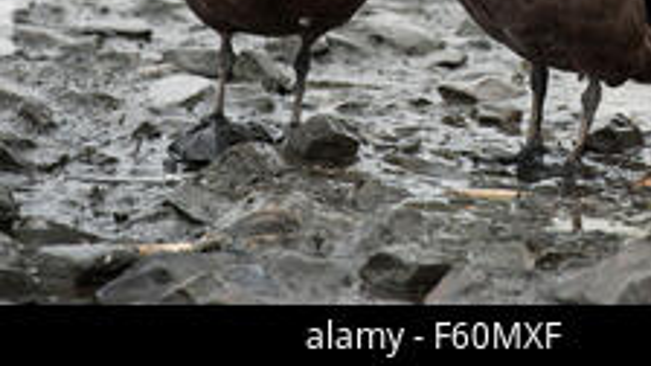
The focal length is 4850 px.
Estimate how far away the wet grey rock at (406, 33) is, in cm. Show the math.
Opposite edges: (366, 21), (437, 49)
Physical size ~ 16.3 cm
Size in the image = sqrt((437 - 366)**2 + (49 - 21)**2) = 76 px
Distance from the camera = focal length * physical size / size in the image = 4850 * 16.3 / 76 = 1040.2 cm
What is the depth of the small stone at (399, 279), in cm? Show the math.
Opposite edges: (360, 268), (439, 283)
Physical size ~ 12.2 cm
Size in the image = sqrt((439 - 360)**2 + (283 - 268)**2) = 80 px
Distance from the camera = focal length * physical size / size in the image = 4850 * 12.2 / 80 = 739.6 cm
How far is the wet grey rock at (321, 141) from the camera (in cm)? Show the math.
Opposite edges: (282, 143), (359, 143)
Physical size ~ 13.7 cm
Size in the image = 359 - 282 = 77 px
Distance from the camera = focal length * physical size / size in the image = 4850 * 13.7 / 77 = 862.9 cm
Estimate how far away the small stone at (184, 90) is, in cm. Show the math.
Opposite edges: (146, 97), (213, 84)
Physical size ~ 13.1 cm
Size in the image = sqrt((213 - 146)**2 + (97 - 84)**2) = 68 px
Distance from the camera = focal length * physical size / size in the image = 4850 * 13.1 / 68 = 934.3 cm
